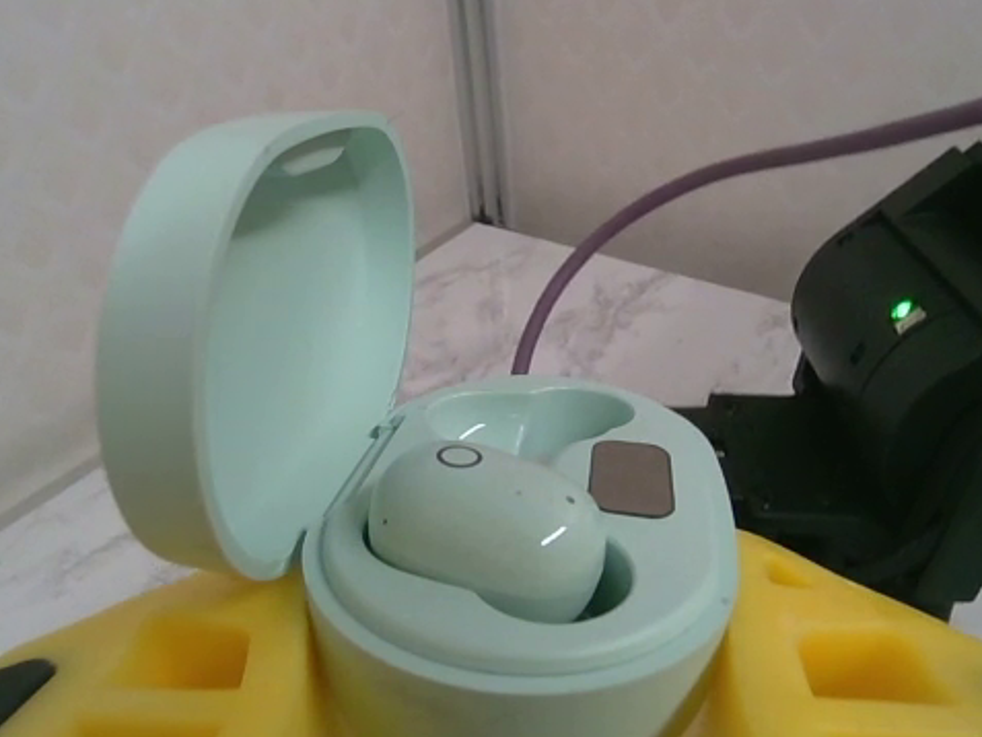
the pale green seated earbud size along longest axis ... 2.4 centimetres
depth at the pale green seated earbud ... 7.3 centimetres
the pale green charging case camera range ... 6.3 centimetres
